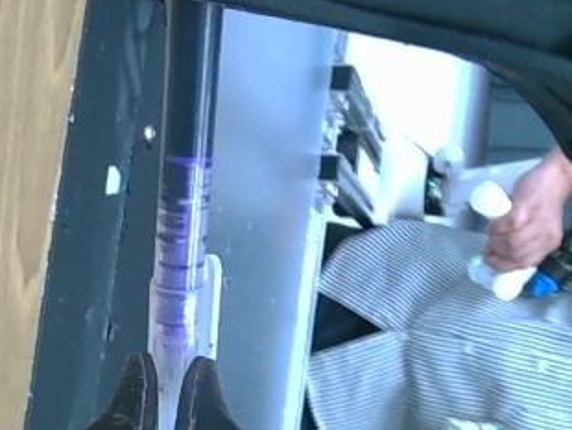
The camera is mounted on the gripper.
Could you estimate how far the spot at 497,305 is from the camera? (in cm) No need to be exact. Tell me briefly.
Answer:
It's 103 cm away.
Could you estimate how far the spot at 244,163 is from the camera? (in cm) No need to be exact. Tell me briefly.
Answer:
It's 63 cm away.
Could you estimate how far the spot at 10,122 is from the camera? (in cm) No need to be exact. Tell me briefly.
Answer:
It's 32 cm away.
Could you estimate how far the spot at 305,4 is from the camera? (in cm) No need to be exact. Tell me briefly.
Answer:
It's 12 cm away.
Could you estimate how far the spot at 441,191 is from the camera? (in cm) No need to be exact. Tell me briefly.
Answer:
It's 115 cm away.
